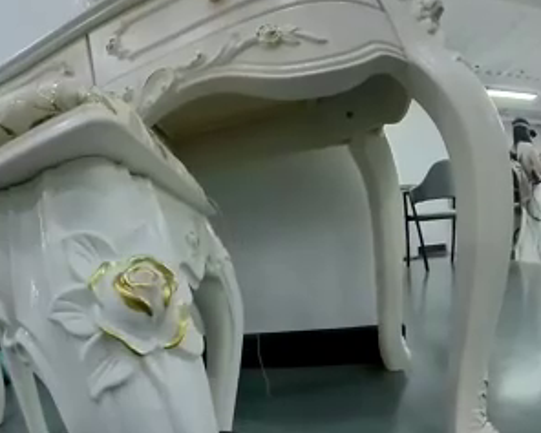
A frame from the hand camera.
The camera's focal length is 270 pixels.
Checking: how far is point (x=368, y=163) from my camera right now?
Approx. 671 millimeters

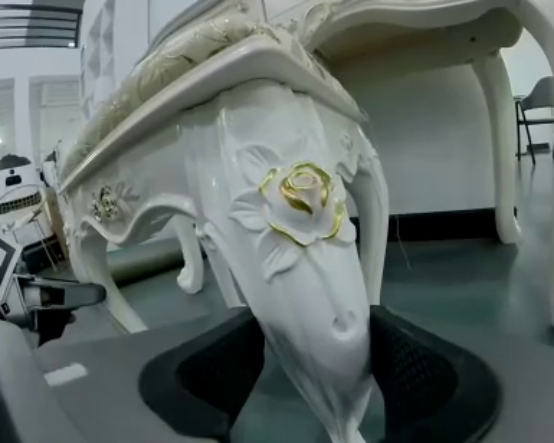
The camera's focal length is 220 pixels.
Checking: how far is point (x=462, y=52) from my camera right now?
Approx. 335 millimeters

